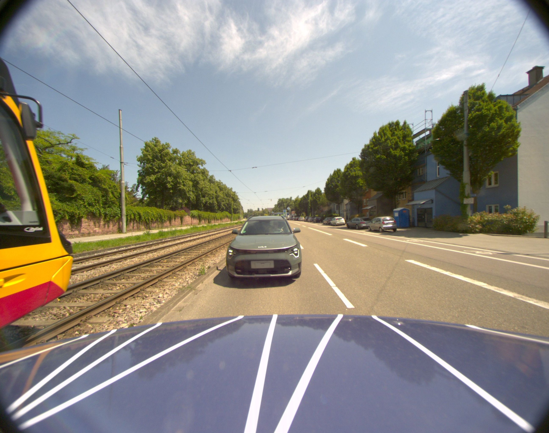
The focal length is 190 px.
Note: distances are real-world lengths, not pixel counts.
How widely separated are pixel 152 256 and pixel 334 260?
838 centimetres

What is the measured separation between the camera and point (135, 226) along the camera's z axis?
20.4m

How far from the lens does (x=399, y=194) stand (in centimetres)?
2499

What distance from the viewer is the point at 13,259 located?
83.2 inches

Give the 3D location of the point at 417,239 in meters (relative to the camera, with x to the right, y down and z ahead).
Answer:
(10.33, 1.49, 14.02)

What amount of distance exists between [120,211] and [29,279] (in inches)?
773

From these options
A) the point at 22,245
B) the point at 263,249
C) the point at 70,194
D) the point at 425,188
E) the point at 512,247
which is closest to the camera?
the point at 22,245

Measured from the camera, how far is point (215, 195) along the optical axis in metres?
54.9

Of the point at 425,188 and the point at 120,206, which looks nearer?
the point at 120,206

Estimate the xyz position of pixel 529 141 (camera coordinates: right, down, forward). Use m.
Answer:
(18.81, -5.71, 14.28)

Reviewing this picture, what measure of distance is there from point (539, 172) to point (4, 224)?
25.9 meters

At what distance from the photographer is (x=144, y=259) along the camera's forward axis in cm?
855

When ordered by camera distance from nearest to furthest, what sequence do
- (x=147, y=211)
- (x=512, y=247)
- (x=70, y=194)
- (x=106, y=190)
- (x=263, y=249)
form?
(x=263, y=249) < (x=512, y=247) < (x=70, y=194) < (x=106, y=190) < (x=147, y=211)

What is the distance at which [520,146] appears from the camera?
14.3m

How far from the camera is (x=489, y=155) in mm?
13154

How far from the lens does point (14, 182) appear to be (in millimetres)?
2186

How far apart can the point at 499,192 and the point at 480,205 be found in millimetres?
1787

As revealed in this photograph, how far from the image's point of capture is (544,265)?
6.31m

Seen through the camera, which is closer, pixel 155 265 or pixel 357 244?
pixel 155 265

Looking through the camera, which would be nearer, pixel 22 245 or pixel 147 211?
pixel 22 245

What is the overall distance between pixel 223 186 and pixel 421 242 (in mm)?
64621

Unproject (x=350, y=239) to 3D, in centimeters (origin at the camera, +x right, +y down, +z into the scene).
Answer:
(510, 138, 1305)

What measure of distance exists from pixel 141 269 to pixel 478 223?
20.7 meters
